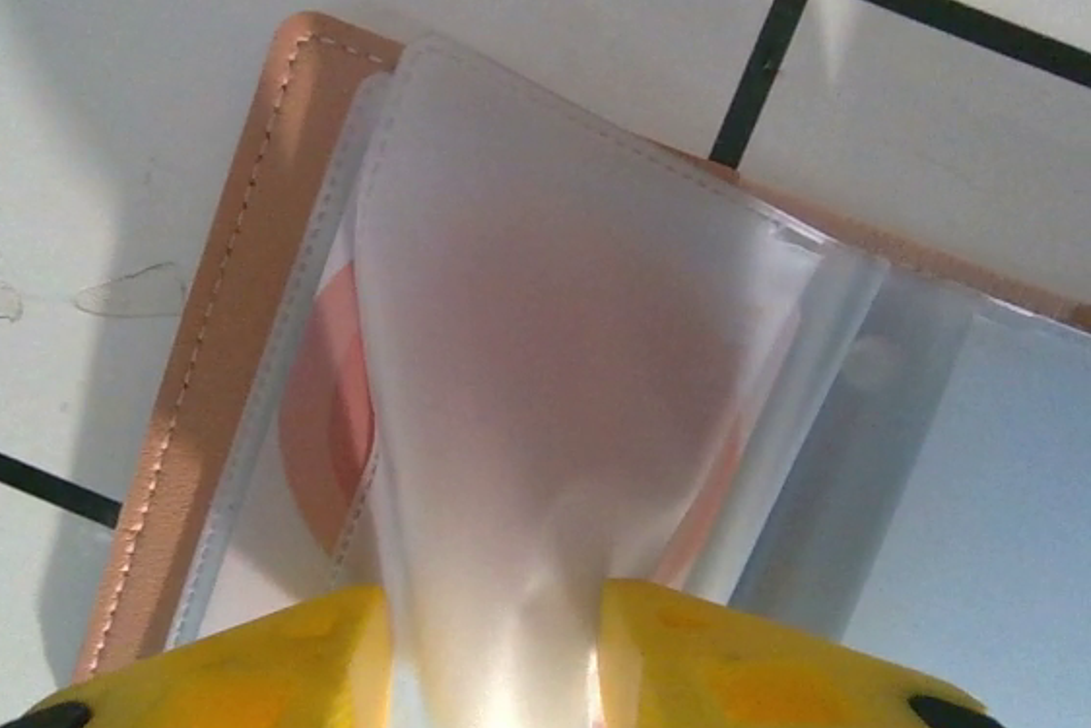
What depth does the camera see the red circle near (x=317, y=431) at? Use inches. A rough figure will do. 4
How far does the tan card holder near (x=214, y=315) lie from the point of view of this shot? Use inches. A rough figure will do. 4
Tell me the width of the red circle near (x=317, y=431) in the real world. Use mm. 12
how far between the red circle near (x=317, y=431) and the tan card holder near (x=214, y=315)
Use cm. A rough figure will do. 2
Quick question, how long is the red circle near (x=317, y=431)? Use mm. 34
